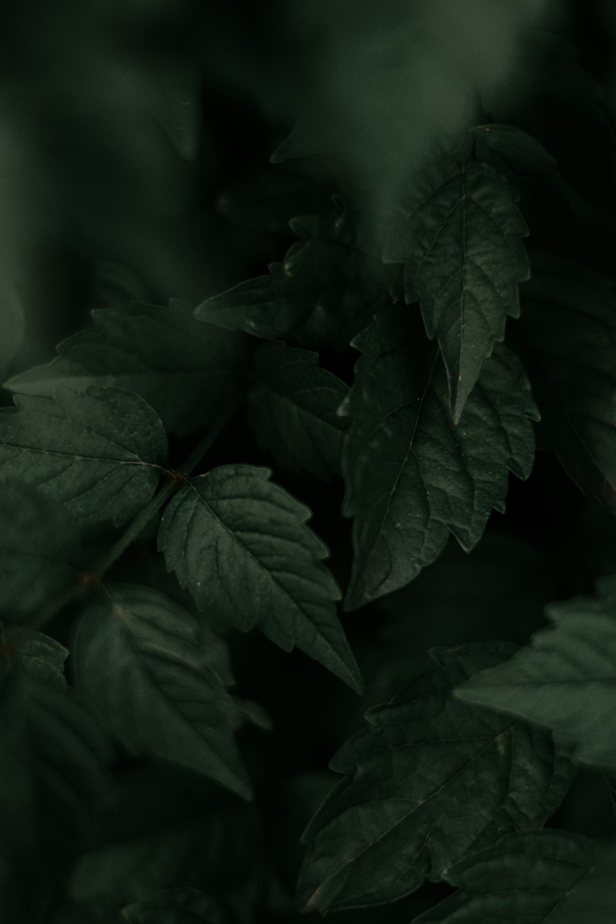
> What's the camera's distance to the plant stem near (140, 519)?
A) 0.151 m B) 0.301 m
B
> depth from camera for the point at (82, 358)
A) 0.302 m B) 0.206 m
A
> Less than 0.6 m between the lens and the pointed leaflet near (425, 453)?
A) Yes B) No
A
